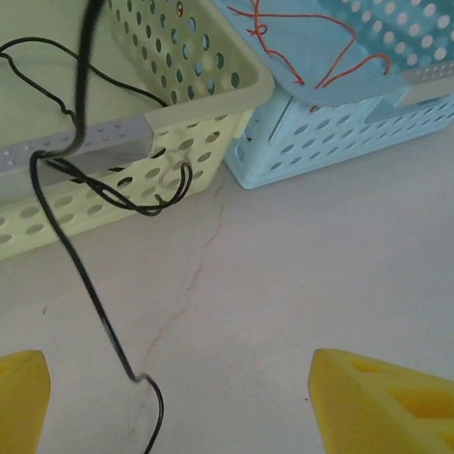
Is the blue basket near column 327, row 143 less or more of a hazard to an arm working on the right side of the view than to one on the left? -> more
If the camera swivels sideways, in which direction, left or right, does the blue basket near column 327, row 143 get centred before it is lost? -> right
